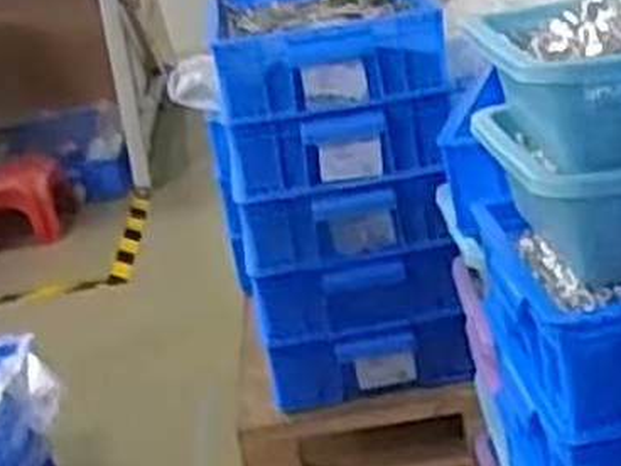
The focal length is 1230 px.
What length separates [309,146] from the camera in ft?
5.249

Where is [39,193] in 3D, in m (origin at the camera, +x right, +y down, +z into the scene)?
(-0.626, -0.093, 2.889)

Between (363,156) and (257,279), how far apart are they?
8.62 inches

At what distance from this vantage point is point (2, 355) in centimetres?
177.9

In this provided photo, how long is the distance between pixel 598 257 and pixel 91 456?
109.9 cm

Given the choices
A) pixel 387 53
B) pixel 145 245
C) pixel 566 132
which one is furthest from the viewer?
pixel 145 245

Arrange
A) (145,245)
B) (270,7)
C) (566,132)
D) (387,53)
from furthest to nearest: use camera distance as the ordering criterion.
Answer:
1. (145,245)
2. (270,7)
3. (387,53)
4. (566,132)

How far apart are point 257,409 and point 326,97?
464 millimetres

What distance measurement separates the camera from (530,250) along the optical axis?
1115 mm

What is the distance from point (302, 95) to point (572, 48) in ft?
2.007

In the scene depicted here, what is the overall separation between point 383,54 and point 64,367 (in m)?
1.393

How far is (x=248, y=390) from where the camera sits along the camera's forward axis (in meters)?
1.779

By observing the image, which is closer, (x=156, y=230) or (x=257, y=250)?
(x=257, y=250)

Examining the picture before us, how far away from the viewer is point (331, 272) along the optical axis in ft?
5.408

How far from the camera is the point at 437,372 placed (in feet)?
5.606

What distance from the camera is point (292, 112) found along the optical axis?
1569mm

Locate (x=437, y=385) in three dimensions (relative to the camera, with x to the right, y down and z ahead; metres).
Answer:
(0.178, 0.213, 1.707)

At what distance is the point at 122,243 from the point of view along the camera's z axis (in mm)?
2801

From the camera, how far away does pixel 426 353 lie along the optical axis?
5.562 feet

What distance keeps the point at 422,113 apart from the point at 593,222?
663 mm

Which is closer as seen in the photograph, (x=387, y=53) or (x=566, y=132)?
(x=566, y=132)

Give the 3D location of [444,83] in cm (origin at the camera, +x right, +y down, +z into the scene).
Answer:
(17.4, -19.4, 157.9)
